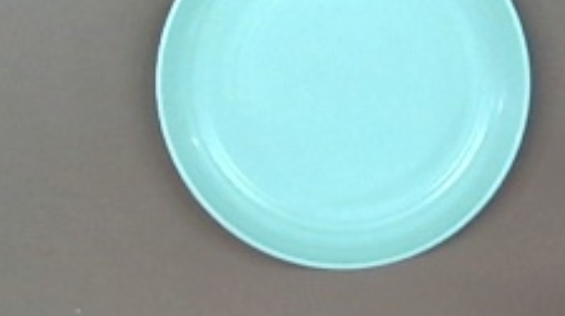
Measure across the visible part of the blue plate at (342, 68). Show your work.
Real size ≈ 19.8 cm
Opposite edges: (156, 82), (528, 82)
Size in the image = 528 - 156 = 372 px
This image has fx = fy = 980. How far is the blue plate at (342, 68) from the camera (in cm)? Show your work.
Depth = focal length × real size / size in the image = 980 × 19.8 / 372 = 52.2 cm
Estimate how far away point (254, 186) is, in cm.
54.2
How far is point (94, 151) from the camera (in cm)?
54.6
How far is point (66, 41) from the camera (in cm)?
53.3
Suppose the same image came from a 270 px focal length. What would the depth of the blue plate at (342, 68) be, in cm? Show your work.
Depth = focal length × real size / size in the image = 270 × 19.8 / 372 = 14.4 cm
